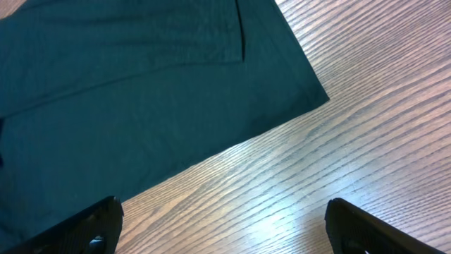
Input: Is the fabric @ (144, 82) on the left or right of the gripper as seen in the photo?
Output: Left.
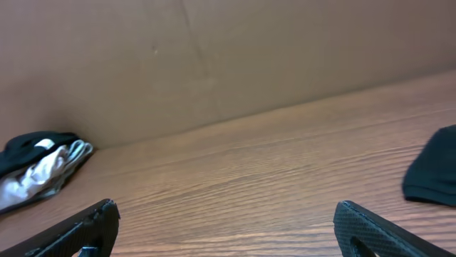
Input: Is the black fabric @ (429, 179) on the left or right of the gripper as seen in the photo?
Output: Right.
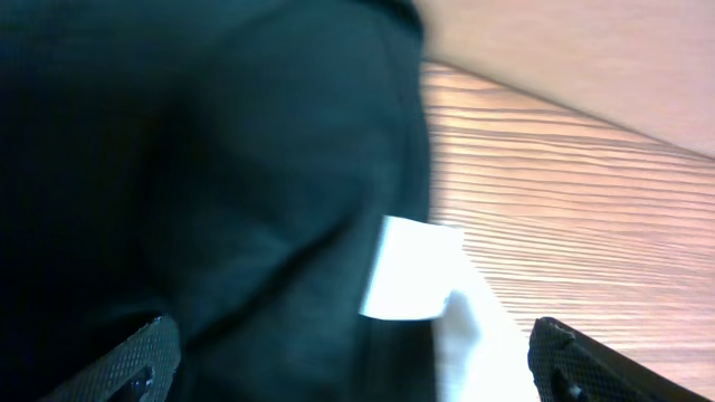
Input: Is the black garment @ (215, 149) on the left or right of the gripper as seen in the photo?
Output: Left.
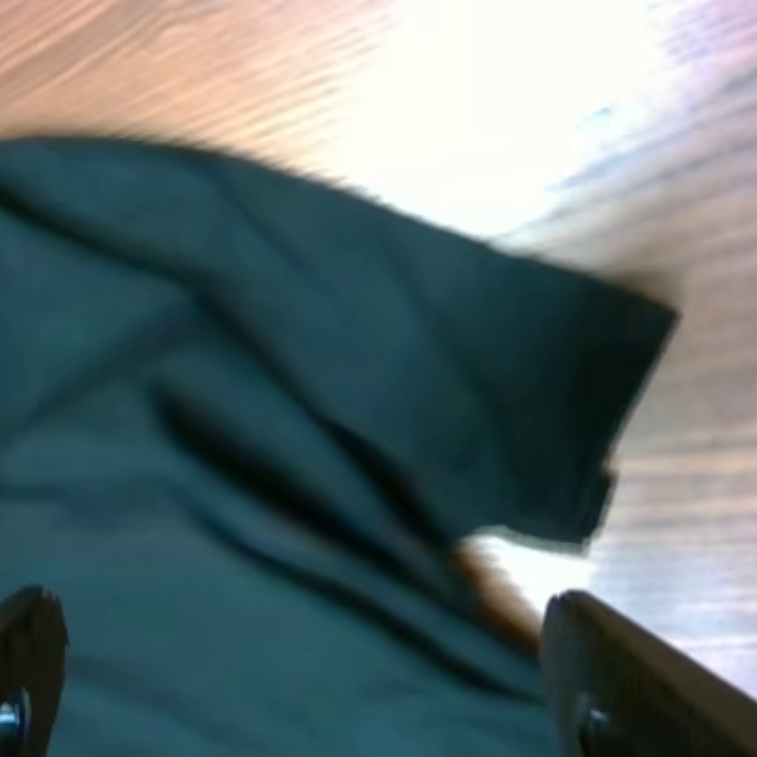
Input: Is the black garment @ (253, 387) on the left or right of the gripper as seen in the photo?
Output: Left.
